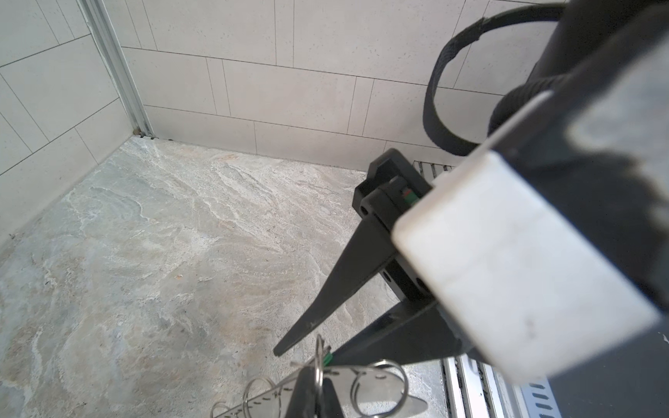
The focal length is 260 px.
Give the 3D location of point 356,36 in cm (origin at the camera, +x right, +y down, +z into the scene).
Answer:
(3.8, -31.2, 53.9)

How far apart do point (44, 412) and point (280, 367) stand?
10.81 inches

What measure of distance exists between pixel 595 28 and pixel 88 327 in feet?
1.713

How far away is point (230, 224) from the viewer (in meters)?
0.478

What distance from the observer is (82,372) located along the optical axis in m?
0.279

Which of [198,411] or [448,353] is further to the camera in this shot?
[198,411]

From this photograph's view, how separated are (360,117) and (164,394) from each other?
0.603 m

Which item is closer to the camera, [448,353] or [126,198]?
[448,353]

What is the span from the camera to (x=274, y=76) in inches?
23.29

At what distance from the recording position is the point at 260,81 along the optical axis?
601 mm

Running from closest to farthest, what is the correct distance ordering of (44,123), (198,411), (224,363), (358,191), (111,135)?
(358,191), (198,411), (224,363), (44,123), (111,135)

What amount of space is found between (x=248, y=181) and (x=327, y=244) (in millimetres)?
235

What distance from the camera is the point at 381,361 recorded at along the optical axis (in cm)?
10.8

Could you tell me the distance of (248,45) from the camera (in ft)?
1.829

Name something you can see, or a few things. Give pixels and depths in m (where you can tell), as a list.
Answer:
- keys [319,371]: 0.086 m
- keyring [380,391]

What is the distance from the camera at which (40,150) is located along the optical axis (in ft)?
1.468

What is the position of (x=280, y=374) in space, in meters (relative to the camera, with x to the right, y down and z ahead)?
(-0.071, 0.202, 0.316)

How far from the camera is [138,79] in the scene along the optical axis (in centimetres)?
61.0
